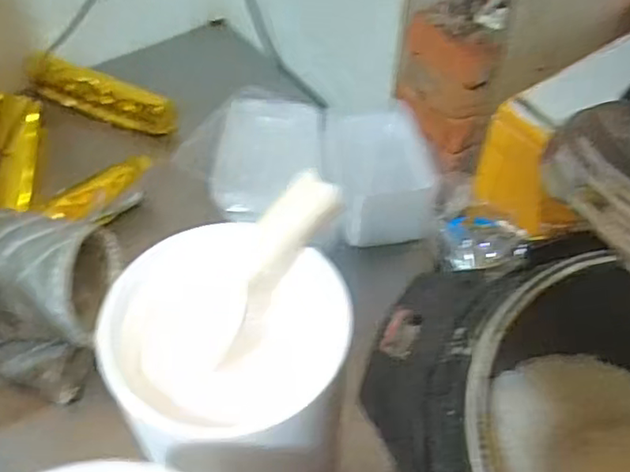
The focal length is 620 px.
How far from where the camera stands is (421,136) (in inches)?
29.64

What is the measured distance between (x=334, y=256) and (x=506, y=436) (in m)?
0.353

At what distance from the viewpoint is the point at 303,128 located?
0.770 meters

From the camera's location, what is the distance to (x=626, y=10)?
2.343 ft

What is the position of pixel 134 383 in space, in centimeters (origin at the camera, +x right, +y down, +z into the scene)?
(-12.4, 10.1, 43.8)

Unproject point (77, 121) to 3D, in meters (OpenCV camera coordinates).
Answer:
(-0.344, -0.166, 0.932)

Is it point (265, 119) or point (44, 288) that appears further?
point (265, 119)

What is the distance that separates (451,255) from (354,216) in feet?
0.411

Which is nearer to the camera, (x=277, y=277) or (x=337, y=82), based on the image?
(x=277, y=277)

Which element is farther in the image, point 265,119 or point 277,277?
point 265,119

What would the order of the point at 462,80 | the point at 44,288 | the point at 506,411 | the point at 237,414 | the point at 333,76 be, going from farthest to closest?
the point at 333,76, the point at 462,80, the point at 44,288, the point at 506,411, the point at 237,414

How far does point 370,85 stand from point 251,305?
56.4 cm

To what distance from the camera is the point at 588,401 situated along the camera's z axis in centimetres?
47.0

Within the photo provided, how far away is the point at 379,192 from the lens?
2.305ft

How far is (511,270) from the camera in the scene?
42.8 centimetres

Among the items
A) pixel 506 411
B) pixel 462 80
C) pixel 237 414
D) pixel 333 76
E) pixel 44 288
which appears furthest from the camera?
pixel 333 76

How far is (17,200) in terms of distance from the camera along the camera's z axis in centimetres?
77.1

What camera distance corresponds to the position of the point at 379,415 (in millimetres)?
374

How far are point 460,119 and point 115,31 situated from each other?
553 millimetres

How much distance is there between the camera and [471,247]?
0.645 metres

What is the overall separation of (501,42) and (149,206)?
465 millimetres

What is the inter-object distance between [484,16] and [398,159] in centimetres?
19.1

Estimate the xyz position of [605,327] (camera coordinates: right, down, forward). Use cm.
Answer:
(29.8, 9.4, 62.3)
